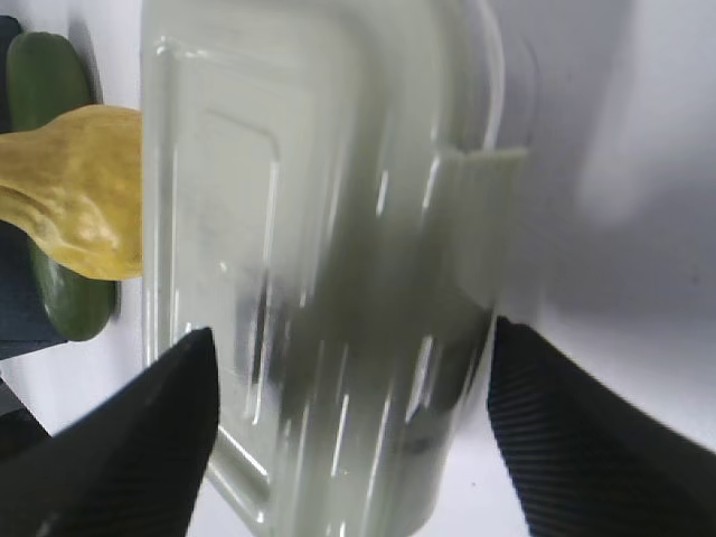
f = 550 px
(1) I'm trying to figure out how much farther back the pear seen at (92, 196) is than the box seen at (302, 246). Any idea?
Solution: Depth difference is 11 centimetres.
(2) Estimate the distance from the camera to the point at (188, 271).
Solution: It's 14 centimetres away.
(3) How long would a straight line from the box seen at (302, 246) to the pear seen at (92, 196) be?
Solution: Around 14 centimetres.
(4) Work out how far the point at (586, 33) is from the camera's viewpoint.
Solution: Around 12 centimetres.
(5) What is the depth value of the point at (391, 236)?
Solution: Around 9 centimetres.
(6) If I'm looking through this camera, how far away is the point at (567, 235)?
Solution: Depth: 13 centimetres.
